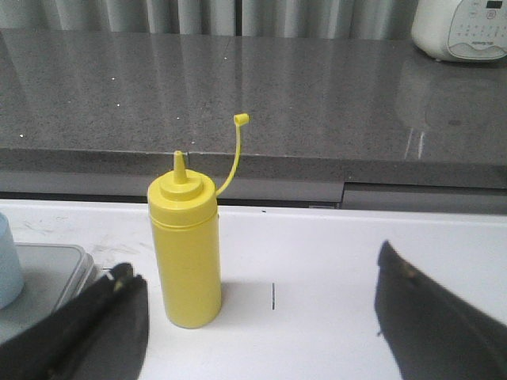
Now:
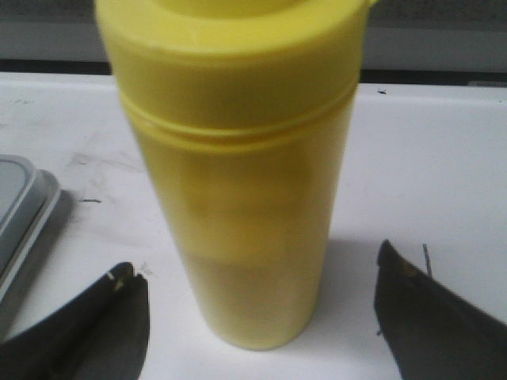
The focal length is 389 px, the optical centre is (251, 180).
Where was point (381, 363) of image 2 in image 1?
[246, 331]
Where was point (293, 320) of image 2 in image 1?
[207, 311]
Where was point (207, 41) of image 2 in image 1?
[176, 206]
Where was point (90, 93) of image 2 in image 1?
[101, 212]
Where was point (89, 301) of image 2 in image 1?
on the gripper
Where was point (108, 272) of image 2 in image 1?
on the gripper
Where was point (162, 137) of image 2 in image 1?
[163, 228]
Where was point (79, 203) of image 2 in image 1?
[100, 270]
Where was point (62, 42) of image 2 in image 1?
[88, 185]
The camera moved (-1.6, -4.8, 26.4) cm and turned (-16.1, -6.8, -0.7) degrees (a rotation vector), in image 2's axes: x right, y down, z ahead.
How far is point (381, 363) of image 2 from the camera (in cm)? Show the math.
In image 1: (246, 331)
Lens distortion: small
Corrected for the turn = (246, 331) rotated by (16.1, 6.8, 0.7) degrees = (290, 215)
Disparity in y = 215 - 363 = -148 px
Pixels from centre = 215 - 180 = 35 px
Depth = (focal length * move down - pixels from centre * move ahead) / disparity = (389 * (-4.8) - 35 * 26.4) / (-148) = (-1867.2 - 924) / (-148) = -2791.2 / (-148) = 18.9 cm
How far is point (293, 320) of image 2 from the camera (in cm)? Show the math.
In image 1: (207, 311)
Lens distortion: small
Corrected for the turn = (207, 311) rotated by (16.1, 6.8, 0.7) degrees = (254, 196)
Disparity in y = 196 - 320 = -124 px
Pixels from centre = 196 - 180 = 16 px
Depth = (focal length * move down - pixels from centre * move ahead) / disparity = (389 * (-4.8) - 16 * 26.4) / (-124) = (-1867.2 - 422.4) / (-124) = -2289.6 / (-124) = 18.5 cm
